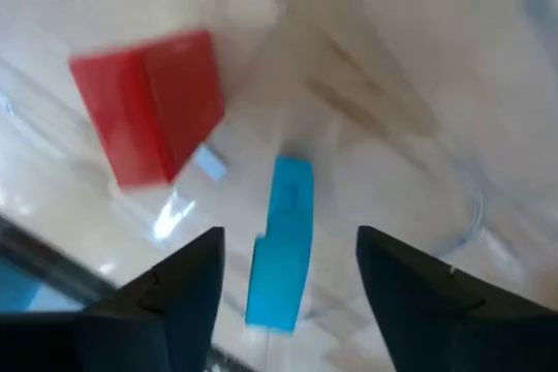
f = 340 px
If the blue block at pixel <281, 253> is nudged a bit to the left in the camera view, does the horizontal gap between it and the red block at pixel <148, 83> shrink? Yes
If a printer prints this photo starting from its top edge, which of the red block at pixel <148, 83> or the blue block at pixel <281, 253> gets printed first? The red block
If the photo is rotated 180 degrees, on which side of the red block at pixel <148, 83> does the blue block at pixel <281, 253> appear, left or right? Left
